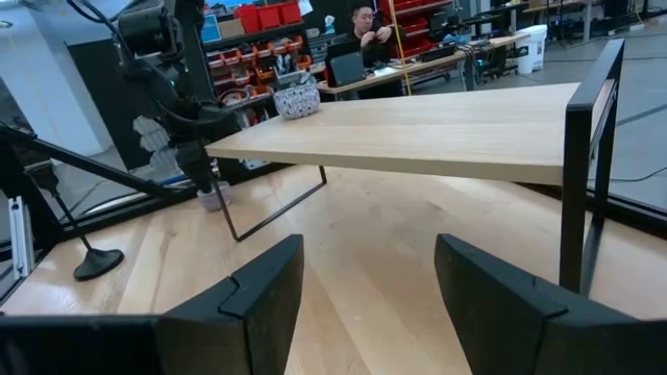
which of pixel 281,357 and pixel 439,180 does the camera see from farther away pixel 439,180
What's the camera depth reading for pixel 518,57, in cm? 373.9
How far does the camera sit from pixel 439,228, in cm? 41.4
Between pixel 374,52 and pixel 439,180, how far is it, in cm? 250.1
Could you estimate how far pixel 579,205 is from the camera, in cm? 18.2
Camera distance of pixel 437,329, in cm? 28.1
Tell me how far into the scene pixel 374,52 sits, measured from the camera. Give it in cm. 276.6
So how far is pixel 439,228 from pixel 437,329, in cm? 15.6
